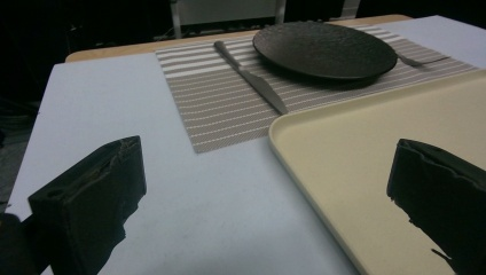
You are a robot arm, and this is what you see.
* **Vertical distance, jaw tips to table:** 8.3cm.
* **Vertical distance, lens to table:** 16.4cm.
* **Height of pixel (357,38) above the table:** 1.8cm.
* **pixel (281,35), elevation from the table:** 1.7cm.
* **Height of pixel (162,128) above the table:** 0.0cm.
